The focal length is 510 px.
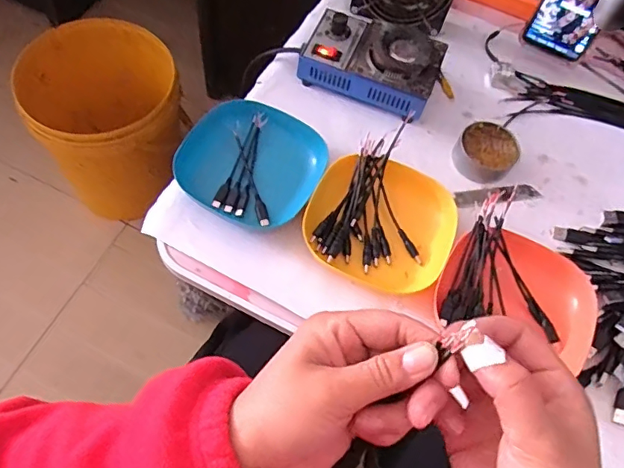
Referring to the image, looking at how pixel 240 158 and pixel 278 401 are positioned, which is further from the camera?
pixel 240 158

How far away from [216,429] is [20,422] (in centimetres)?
14.3

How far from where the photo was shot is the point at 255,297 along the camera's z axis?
0.47 meters

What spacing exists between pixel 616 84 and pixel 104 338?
0.90 metres

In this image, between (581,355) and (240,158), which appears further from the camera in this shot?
(240,158)

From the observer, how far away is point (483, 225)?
1.634ft

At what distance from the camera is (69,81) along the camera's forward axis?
3.240 feet

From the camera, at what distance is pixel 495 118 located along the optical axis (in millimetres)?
616

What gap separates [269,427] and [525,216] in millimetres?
405

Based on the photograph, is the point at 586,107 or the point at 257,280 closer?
the point at 257,280

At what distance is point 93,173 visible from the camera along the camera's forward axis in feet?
3.03

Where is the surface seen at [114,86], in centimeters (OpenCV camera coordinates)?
(-42.1, -31.2, 107.0)

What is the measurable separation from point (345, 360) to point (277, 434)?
0.174ft

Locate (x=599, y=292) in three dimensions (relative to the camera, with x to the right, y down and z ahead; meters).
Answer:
(0.275, 0.056, 0.503)

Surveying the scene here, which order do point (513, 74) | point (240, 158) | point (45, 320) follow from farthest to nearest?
point (45, 320) > point (513, 74) > point (240, 158)

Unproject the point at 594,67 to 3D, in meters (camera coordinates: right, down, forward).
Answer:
(0.347, -0.205, 0.656)

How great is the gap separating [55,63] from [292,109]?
0.59m

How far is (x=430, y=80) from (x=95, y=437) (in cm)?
48.5

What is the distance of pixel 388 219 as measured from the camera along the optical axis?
51.8cm

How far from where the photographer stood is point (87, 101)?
1.06 m

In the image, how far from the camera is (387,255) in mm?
505

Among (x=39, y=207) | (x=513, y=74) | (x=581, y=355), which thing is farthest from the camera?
(x=39, y=207)

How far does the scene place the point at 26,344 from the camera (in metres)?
0.94
